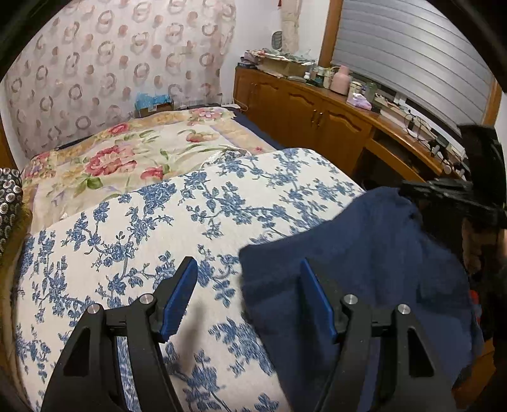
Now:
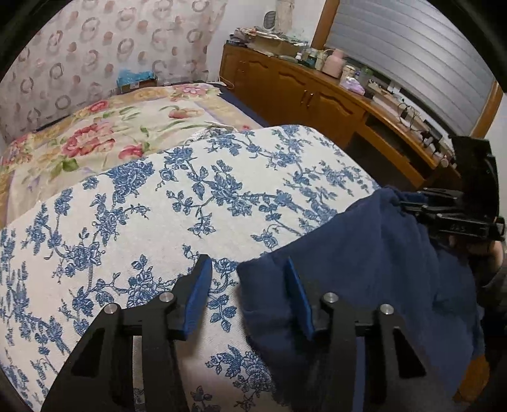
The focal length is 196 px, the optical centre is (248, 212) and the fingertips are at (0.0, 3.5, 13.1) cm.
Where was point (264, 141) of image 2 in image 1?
[266, 164]
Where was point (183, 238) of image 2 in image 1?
[198, 239]
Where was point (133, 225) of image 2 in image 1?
[160, 230]
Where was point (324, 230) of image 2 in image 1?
[309, 232]
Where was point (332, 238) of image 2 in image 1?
[314, 238]
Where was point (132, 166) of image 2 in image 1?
[158, 186]
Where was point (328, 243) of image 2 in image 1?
[310, 242]
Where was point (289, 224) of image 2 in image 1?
[281, 230]
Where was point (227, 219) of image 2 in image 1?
[232, 226]
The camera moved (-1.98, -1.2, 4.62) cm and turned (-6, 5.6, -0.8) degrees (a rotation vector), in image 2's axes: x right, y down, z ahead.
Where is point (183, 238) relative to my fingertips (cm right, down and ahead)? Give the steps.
Same point in image 1: (198, 239)
Lens distortion: small
Corrected for the turn = (198, 239) rotated by (6, -5.6, 0.8) degrees = (177, 218)
Disparity in y = 218 - 238 = -20 px
Pixels from centre = 218 - 212 = 6 px
Depth = (focal length · move down - pixels from centre · move ahead) / disparity = (196 · (-1.2) - 6 · 4.62) / (-20) = (-235.2 - 27.72) / (-20) = -262.92 / (-20) = 13.1 cm
Right of the camera ≈ -4.6 cm
Down from the camera ≈ 1.8 cm
From the fingertips = (right, down, depth) - fingertips = (-4.6, 1.8, 13.1) - (0.0, 3.5, 13.1) = (-4.6, -1.7, 0.0) cm
Between the fingers? maybe
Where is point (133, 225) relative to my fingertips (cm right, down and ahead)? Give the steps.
Same point in image 1: (160, 230)
Lens distortion: significant, but it mostly cancels in the depth
Corrected for the turn = (160, 230) rotated by (6, -5.6, 0.8) degrees = (136, 208)
Disparity in y = 208 - 225 = -17 px
Pixels from centre = 208 - 212 = -4 px
Depth = (focal length · move down - pixels from centre · move ahead) / disparity = (196 · (-1.2) - (-4) · 4.62) / (-17) = (-235.2 - (-18.48)) / (-17) = -216.72 / (-17) = 12.7 cm
Right of the camera ≈ -8.5 cm
Down from the camera ≈ 0.9 cm
From the fingertips = (right, down, depth) - fingertips = (-8.5, 0.9, 12.7) - (0.0, 3.5, 13.1) = (-8.5, -2.6, -0.4) cm
Between the fingers? no
